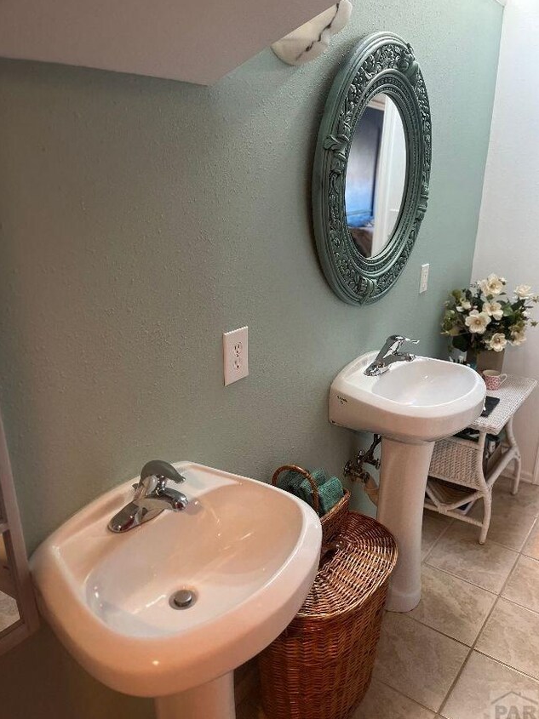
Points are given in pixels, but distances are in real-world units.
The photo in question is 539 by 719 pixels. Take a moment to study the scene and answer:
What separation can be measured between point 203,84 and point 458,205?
1.55 m

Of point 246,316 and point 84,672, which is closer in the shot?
point 84,672

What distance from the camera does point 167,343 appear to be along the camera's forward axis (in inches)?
42.4

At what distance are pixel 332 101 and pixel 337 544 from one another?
3.84ft

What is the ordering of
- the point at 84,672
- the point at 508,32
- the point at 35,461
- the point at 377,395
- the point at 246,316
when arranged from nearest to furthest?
1. the point at 35,461
2. the point at 84,672
3. the point at 246,316
4. the point at 377,395
5. the point at 508,32

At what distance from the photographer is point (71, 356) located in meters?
0.91

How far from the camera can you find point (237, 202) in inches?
46.0

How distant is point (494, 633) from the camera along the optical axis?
1.74m

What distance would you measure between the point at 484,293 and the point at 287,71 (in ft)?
4.64

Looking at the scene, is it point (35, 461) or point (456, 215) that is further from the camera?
point (456, 215)

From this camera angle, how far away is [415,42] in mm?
1688

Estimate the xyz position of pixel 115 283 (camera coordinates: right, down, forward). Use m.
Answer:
(-0.27, -0.13, 0.95)

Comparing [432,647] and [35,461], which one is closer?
[35,461]

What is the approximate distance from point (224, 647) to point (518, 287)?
6.94 ft

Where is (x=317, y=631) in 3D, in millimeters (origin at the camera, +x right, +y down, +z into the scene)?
(110, 631, 1238)

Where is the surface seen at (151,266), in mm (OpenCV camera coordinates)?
(-221, -175, 1008)

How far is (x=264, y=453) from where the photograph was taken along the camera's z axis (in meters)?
1.44

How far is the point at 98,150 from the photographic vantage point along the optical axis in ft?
2.89

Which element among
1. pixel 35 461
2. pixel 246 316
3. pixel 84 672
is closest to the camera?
pixel 35 461

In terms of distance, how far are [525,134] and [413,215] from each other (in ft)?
2.87

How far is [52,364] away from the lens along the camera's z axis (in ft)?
2.89

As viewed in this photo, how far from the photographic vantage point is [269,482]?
1471 mm

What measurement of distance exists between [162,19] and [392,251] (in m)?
1.18
